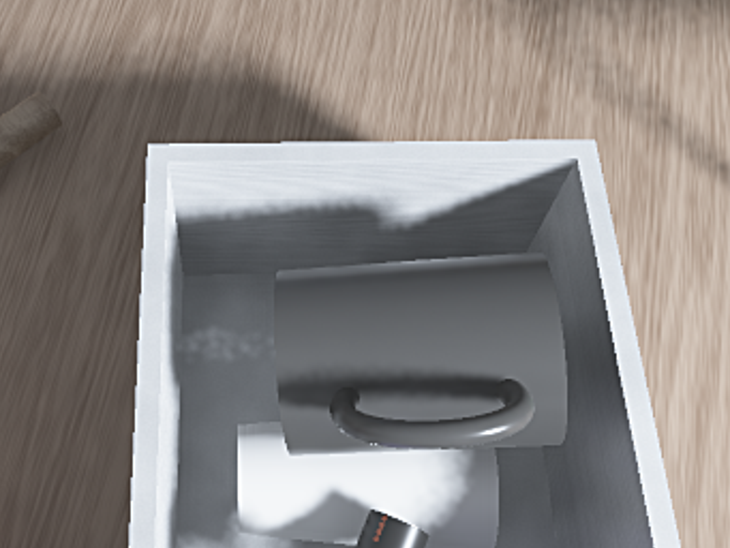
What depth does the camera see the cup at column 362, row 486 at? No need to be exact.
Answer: 443 millimetres
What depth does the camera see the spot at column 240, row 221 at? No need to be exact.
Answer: 493 millimetres
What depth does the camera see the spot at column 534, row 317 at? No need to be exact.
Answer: 396 millimetres
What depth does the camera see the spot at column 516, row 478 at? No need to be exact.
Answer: 516 millimetres
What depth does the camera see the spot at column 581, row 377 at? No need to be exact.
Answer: 464 millimetres
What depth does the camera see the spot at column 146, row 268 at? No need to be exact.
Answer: 415 millimetres
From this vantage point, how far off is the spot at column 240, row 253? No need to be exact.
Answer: 525 millimetres
